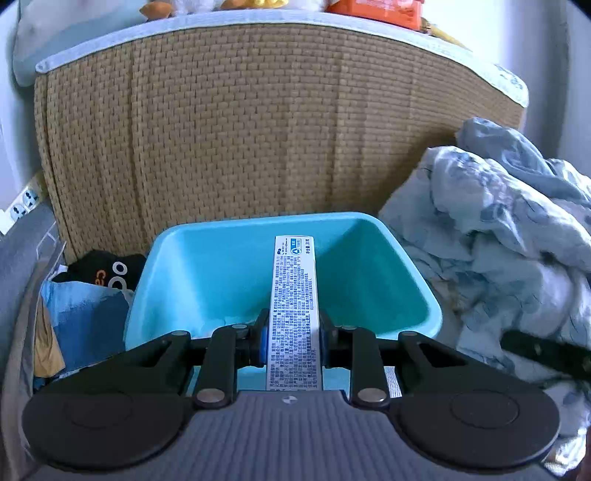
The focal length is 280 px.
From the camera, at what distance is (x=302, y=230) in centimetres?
32.4

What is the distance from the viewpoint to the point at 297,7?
32.7 cm

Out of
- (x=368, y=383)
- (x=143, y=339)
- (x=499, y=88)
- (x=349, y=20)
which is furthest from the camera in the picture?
(x=499, y=88)

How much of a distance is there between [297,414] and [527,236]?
0.35 m

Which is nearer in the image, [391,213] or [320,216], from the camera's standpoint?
[320,216]

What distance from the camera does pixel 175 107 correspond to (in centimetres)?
34.6

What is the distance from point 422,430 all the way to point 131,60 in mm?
464

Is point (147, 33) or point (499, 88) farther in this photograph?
point (499, 88)

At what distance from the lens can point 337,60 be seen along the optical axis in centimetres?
36.1

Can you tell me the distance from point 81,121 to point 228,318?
388mm

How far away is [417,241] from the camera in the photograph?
417 millimetres

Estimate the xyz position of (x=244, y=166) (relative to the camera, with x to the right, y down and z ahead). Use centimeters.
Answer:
(-7.7, -12.5, 42.6)

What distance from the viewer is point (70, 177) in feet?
1.16

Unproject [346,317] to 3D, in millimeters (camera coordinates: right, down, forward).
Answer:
(74, 100, 363)

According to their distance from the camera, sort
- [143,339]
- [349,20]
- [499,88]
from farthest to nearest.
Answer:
[499,88], [349,20], [143,339]

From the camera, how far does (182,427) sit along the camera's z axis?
0.05 meters

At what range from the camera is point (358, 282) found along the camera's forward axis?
1.124 ft

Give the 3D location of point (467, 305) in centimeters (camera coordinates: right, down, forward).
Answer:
(27.8, 9.7, 36.7)

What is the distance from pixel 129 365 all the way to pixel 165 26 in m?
0.42

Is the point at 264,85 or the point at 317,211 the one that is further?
the point at 317,211

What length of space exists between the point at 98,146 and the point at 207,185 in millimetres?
204

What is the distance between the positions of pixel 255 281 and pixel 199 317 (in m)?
0.09

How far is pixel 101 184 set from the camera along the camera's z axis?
382 millimetres
